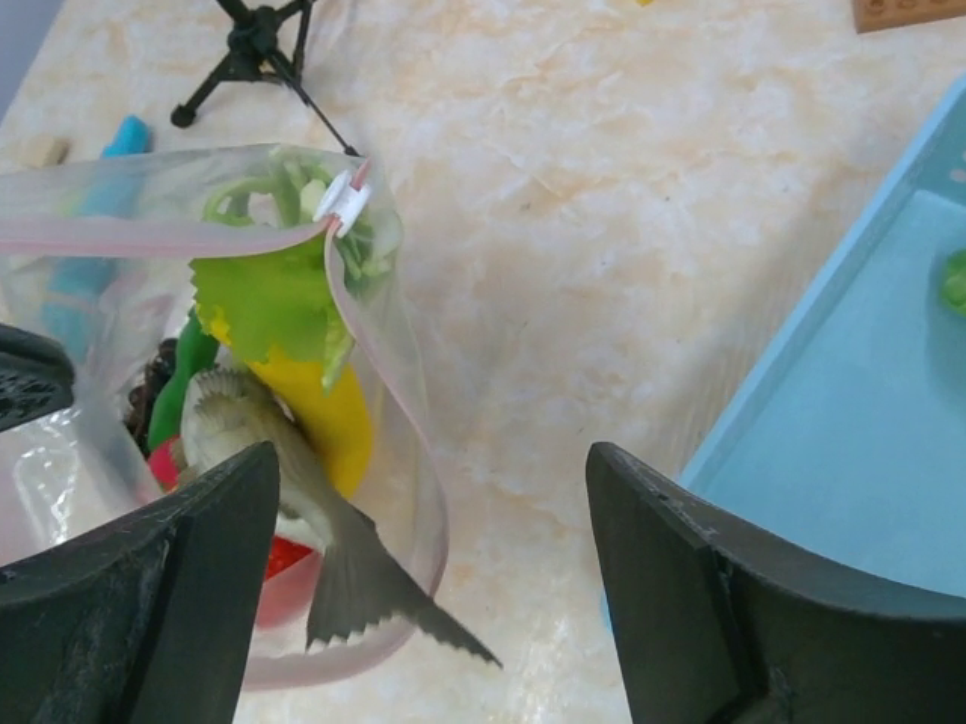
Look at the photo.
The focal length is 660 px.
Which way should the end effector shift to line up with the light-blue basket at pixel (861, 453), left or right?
right
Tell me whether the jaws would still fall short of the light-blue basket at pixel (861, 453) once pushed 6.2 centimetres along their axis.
yes
